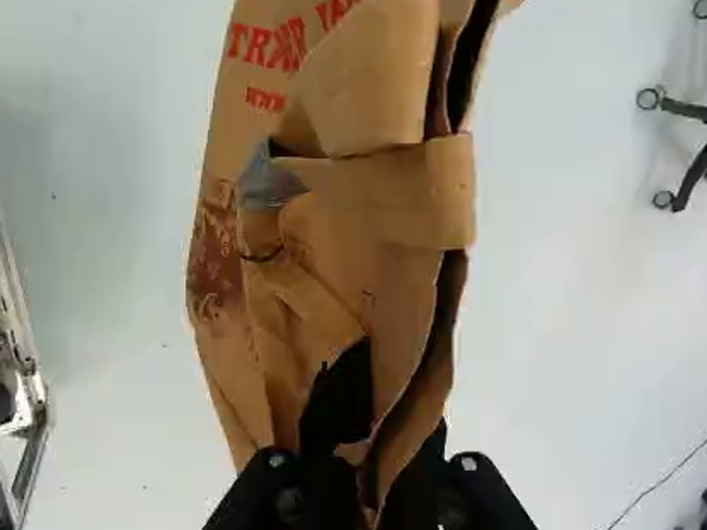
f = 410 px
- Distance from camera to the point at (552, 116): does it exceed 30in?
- yep
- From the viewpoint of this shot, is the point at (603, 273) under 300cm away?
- yep
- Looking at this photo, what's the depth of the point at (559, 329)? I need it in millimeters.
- 1365mm
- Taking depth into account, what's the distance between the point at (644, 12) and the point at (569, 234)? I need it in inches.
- 27.8in
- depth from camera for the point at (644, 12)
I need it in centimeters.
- 124.7cm
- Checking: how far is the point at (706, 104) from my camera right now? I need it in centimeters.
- 151.9cm
